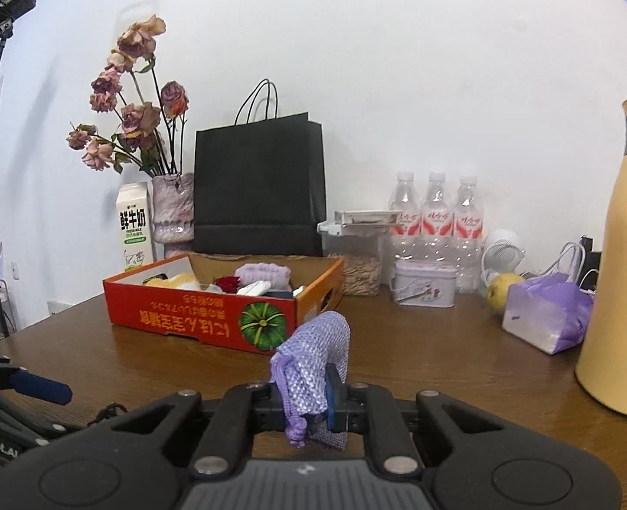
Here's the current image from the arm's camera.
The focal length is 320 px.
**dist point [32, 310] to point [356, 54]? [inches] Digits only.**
66.5

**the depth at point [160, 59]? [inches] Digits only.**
27.8

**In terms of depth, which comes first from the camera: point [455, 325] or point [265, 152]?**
point [455, 325]

